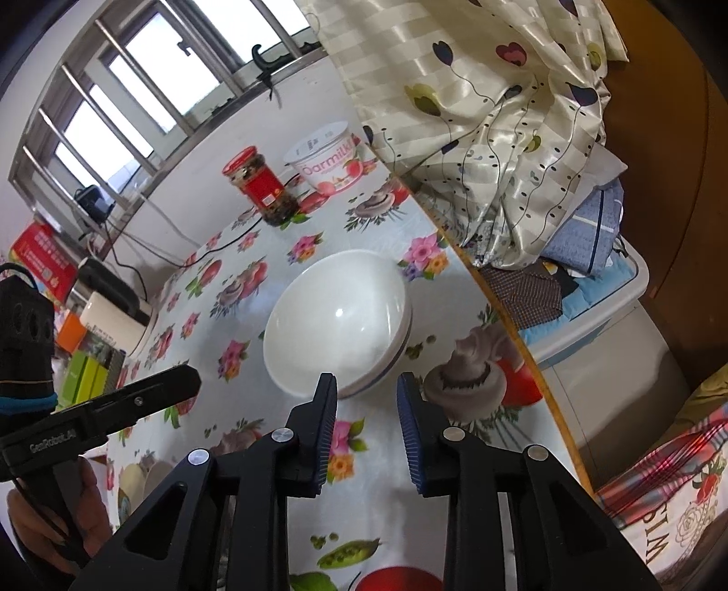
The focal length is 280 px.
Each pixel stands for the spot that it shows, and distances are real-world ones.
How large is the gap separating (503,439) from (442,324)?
9.7 cm

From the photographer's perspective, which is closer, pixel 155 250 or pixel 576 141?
pixel 576 141

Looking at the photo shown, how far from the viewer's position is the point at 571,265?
1.384 ft

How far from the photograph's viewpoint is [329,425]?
0.296 ft

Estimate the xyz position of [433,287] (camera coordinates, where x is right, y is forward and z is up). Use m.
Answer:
(0.059, 0.230, 0.018)

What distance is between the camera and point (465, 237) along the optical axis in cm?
45.0

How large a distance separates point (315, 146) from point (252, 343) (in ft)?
0.952

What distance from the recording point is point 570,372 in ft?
2.174

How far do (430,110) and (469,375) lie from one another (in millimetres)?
411

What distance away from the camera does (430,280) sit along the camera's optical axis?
0.235 m

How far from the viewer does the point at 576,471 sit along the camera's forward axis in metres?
0.105

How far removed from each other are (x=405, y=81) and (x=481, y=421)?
467 mm

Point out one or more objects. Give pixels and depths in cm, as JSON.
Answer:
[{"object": "white bowl", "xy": [339, 321], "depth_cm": 20.9}]

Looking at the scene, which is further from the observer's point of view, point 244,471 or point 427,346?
point 427,346

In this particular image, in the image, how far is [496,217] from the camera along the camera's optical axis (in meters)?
0.402

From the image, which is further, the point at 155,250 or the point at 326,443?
the point at 155,250

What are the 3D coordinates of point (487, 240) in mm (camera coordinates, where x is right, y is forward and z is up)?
(212, 436, 118)

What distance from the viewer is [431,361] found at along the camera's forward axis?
197mm
